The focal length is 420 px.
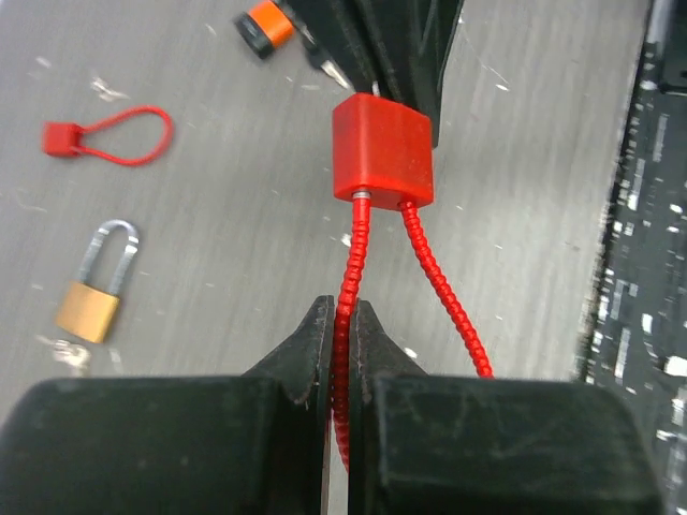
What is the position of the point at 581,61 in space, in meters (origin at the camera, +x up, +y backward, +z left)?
(0.164, -0.344, -0.197)

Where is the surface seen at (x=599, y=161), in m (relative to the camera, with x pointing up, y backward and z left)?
(0.077, -0.326, -0.201)

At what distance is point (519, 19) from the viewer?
362 millimetres

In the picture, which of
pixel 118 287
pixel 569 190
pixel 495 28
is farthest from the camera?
pixel 118 287

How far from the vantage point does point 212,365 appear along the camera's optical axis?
0.364m

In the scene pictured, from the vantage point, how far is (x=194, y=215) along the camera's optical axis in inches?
15.58

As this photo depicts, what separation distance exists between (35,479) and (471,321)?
0.321 metres

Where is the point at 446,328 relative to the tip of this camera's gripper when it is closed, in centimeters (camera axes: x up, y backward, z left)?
(-3.7, -17.9, -8.2)

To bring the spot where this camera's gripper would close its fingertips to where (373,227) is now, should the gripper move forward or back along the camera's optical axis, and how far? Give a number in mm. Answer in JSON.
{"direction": "forward", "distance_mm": 206}

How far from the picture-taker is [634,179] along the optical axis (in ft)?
1.044

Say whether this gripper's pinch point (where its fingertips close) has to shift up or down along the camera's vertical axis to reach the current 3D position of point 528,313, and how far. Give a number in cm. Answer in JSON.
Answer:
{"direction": "down", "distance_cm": 2.4}

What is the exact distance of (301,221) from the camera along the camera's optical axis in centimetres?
37.1

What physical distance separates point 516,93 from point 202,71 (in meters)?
0.303

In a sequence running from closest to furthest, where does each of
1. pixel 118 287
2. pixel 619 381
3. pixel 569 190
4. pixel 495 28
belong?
pixel 619 381
pixel 569 190
pixel 495 28
pixel 118 287

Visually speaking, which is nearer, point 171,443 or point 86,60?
point 171,443

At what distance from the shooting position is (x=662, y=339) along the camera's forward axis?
0.965 feet

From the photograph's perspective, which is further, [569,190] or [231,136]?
[231,136]

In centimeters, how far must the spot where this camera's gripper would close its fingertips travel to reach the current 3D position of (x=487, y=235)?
22.2

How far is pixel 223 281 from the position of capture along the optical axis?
376mm

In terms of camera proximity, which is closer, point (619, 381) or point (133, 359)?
point (619, 381)

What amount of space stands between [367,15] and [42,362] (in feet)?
1.458

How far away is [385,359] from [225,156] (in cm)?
35.5

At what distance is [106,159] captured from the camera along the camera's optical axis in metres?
0.429

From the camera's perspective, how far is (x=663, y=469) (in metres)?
0.280

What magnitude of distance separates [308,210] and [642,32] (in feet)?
1.017

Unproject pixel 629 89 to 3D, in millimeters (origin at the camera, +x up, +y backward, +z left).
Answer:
(136, -331, -228)

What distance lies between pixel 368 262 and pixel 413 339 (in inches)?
2.86
